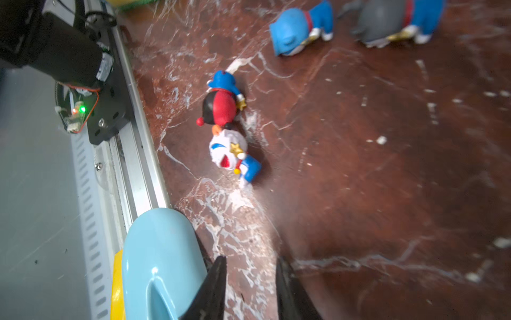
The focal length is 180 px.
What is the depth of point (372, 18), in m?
0.117
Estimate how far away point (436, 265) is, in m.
0.102
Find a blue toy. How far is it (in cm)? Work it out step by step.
Location: (299, 27)
Opposite edges: (271, 37), (333, 20)
Span in the image = sqrt((333 - 271)^2 + (37 - 20)^2) = 64 px
Real span: about 4.6 cm
Depth = focal length * real span / span in the image = 180 * 4.6 / 64 = 12.9 cm
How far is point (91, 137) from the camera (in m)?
0.231
